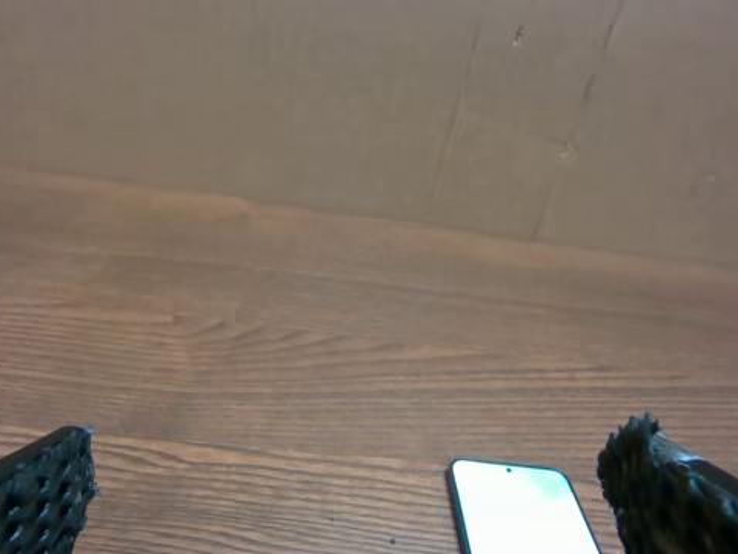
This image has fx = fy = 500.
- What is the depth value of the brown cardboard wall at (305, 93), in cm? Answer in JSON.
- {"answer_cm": 55.6}
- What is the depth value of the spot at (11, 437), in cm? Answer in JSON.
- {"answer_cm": 26.1}
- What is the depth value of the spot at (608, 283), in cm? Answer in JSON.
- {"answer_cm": 58.7}
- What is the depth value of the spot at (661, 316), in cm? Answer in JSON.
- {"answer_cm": 54.4}
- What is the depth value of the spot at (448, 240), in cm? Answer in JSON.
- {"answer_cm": 60.4}
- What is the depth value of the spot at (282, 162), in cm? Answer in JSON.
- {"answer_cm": 58.9}
